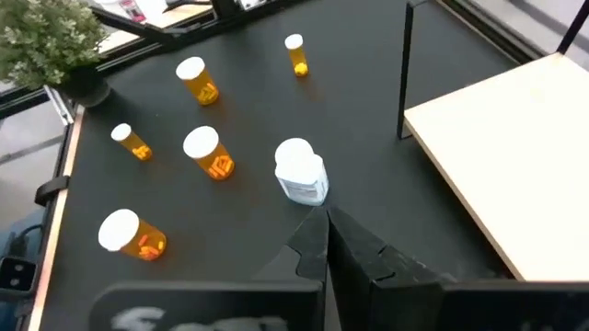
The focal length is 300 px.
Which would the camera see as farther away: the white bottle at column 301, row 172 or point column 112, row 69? point column 112, row 69
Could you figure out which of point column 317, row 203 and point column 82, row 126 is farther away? point column 82, row 126
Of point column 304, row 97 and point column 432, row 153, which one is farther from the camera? point column 304, row 97
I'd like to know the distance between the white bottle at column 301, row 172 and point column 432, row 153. 14.0 cm
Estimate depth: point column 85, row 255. 40.2 cm
